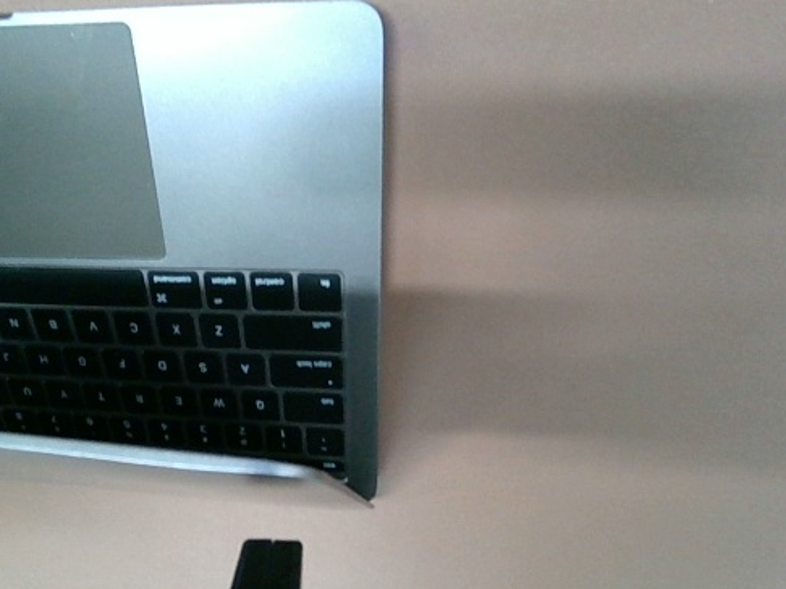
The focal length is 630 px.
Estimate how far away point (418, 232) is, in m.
0.237
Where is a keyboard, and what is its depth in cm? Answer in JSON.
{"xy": [188, 360], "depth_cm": 27.0}
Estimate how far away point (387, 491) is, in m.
0.300
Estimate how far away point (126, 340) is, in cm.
26.9
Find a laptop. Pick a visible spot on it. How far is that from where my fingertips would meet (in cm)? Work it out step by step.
Where the fingertips would meet: pixel (274, 578), depth ≈ 16.4 cm
Laptop: pixel (88, 230), depth ≈ 24.7 cm
Ahead = object depth − fingertip depth = 24.7 − 16.4 = 8.3 cm
Right of the fingertips ≈ -7.9 cm
Down from the fingertips ≈ -10.7 cm
Distance = √(ahead² + right² + down²) = √(8.3² + (-7.9)² + (-10.7)²) = 15.7 cm
